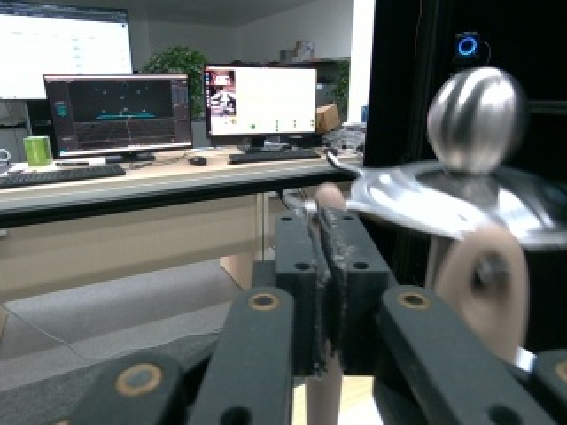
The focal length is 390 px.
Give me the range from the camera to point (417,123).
That's 141 centimeters.
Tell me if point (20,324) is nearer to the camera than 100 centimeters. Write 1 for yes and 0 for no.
0
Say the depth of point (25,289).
Roughly 139 centimeters from the viewpoint.
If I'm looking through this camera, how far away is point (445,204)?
12 centimeters or so.
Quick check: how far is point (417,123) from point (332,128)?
Somewhere around 81 centimeters.
